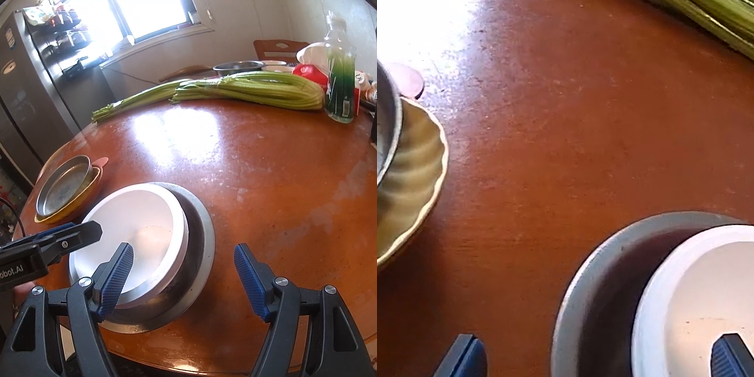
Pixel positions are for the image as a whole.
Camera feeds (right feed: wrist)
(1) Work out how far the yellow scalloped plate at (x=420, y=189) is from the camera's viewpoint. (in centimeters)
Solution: 15 centimeters.
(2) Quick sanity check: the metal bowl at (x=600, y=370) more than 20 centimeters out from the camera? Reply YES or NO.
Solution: NO.
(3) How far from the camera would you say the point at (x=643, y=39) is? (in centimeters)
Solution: 37 centimeters.
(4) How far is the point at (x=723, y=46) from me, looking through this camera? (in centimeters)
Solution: 42 centimeters.
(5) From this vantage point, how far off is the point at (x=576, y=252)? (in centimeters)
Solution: 19 centimeters.
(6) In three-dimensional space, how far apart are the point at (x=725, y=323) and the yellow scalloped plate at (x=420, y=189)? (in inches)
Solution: 5 inches.
